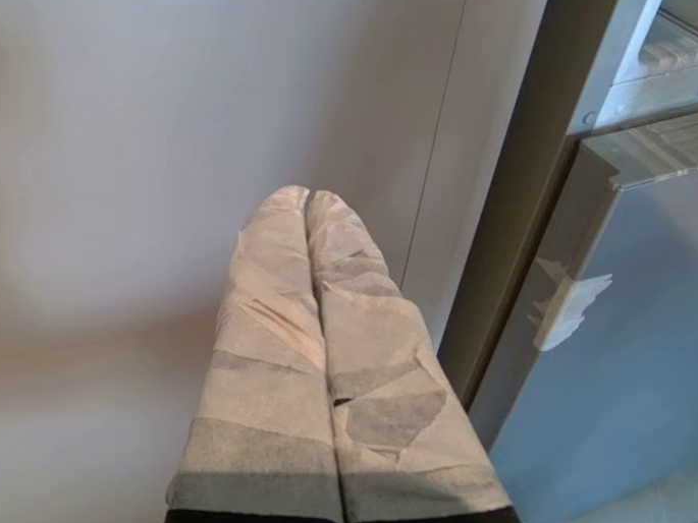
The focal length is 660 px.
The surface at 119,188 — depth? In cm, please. 39.6 cm
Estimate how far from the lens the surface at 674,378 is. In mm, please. 849 mm
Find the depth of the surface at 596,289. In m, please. 0.605 m
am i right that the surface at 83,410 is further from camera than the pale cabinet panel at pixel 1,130 Yes
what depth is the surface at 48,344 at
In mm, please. 459 mm
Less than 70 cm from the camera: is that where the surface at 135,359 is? Yes
